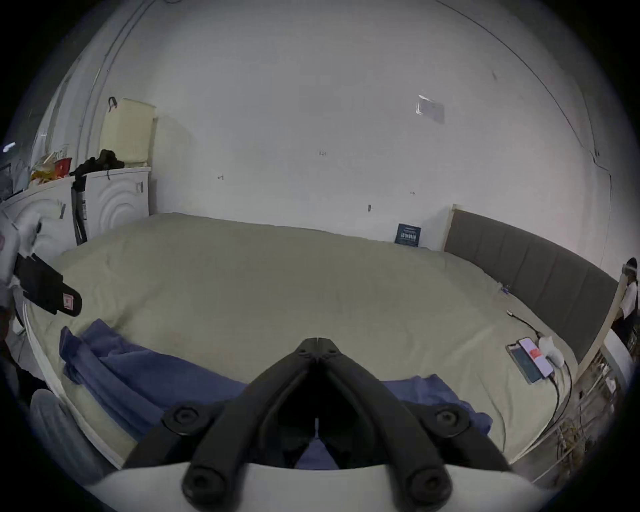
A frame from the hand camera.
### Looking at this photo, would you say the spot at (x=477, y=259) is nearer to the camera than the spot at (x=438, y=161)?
yes

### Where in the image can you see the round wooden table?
not in view

